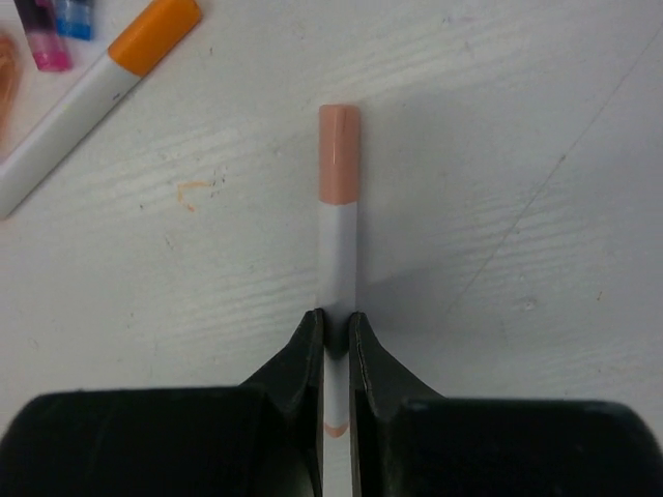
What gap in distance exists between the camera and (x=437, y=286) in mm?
147

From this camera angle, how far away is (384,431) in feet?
0.147

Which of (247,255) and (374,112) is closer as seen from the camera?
(374,112)

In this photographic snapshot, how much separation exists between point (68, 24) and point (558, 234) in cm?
17.5

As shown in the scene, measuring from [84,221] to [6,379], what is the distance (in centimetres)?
9.8

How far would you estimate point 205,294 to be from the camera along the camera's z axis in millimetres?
161

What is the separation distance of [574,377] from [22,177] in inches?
8.64

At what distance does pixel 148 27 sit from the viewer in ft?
0.409

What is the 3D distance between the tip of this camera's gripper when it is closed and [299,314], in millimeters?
17

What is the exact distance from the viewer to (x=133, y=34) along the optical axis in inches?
4.95

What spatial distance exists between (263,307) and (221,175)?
52mm

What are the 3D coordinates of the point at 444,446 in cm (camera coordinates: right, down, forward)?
(0.8, 1.5, 3.1)

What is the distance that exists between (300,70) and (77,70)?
0.081 metres

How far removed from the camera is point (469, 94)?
12.6 cm

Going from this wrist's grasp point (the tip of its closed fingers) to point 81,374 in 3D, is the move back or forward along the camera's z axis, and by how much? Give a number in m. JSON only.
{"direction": "forward", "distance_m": 0.034}

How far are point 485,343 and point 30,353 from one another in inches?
7.83

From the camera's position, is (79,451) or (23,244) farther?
(23,244)

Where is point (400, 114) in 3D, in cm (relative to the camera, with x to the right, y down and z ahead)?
(1.9, -4.5, 13.1)

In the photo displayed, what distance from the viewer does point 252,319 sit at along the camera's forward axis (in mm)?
162

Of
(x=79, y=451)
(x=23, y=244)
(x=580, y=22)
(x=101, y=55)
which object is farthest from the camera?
(x=23, y=244)

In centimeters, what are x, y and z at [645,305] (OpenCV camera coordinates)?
(10.5, 1.8, 13.8)

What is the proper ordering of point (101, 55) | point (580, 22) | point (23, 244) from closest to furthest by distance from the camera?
1. point (580, 22)
2. point (101, 55)
3. point (23, 244)

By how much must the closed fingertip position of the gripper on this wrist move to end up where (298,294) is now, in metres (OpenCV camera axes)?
(-0.014, -0.003, 0.006)

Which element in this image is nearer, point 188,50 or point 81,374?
point 188,50

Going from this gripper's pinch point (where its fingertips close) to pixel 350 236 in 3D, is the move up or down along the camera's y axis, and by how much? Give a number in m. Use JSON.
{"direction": "up", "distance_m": 0.024}

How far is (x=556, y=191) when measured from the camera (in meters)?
0.131

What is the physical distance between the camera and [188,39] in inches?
5.24
